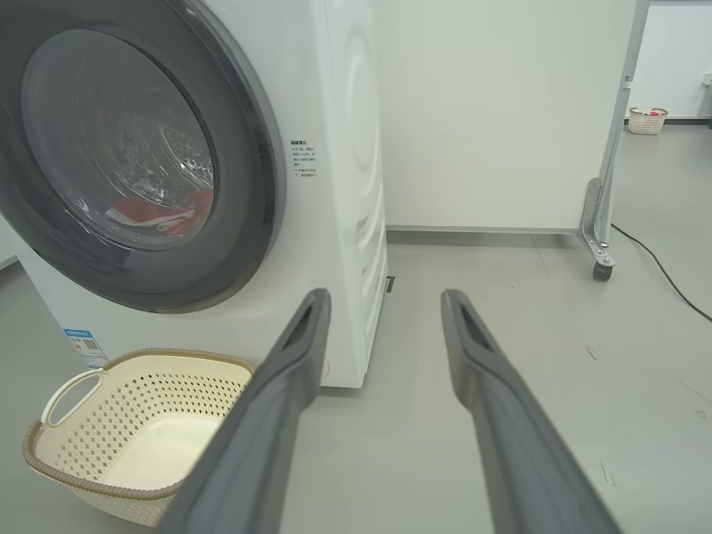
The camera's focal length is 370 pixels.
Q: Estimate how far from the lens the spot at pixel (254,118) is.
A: About 17.0 inches.
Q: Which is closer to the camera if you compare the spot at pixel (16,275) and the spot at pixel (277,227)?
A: The spot at pixel (277,227) is nearer the lens.
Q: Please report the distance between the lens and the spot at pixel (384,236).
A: It's about 39.7 inches away.
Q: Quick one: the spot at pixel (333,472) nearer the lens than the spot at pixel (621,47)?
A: Yep
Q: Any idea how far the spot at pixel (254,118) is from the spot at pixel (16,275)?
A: I get 54.9 inches.
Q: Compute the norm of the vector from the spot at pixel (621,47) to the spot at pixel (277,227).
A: Estimated: 36.2 inches.
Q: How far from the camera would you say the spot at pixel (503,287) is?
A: The depth is 39.6 inches.
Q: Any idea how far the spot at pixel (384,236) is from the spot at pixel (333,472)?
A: roughly 24.2 inches
